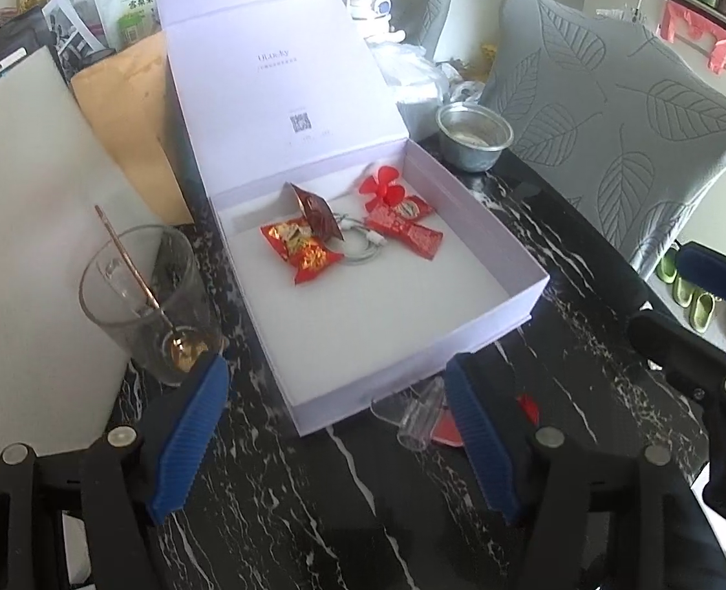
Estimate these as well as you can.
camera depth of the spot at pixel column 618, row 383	30.1 centimetres.
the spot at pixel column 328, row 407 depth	26.2 centimetres.
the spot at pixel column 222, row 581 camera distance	21.2 centimetres.
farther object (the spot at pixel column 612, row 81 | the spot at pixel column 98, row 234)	The spot at pixel column 612, row 81.
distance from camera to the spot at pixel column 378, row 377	26.0 centimetres.
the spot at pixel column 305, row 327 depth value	33.4 centimetres.
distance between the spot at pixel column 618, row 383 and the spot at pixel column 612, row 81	43.3 centimetres.
